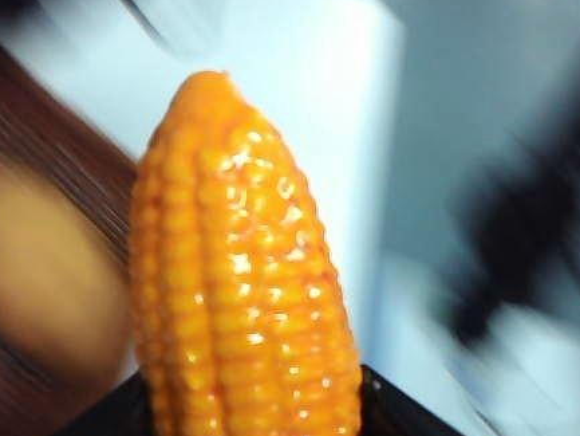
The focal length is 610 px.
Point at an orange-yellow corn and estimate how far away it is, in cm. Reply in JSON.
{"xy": [240, 345], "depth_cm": 10.7}
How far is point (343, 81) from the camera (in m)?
0.588
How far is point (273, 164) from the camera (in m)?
0.115
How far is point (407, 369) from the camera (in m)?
0.501
